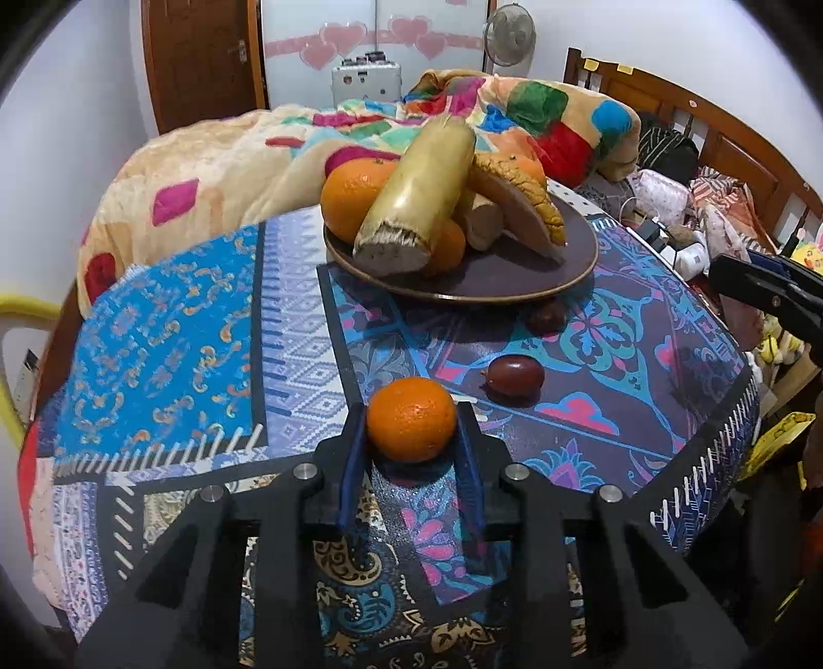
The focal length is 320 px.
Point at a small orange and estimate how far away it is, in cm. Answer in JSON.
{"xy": [412, 414], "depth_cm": 10.3}
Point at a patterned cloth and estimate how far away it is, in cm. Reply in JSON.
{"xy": [198, 182], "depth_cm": 38.4}
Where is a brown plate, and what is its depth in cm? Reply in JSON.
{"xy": [504, 275], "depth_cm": 18.4}
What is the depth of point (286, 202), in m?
0.378
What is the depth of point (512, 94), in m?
0.571
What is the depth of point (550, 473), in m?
0.111
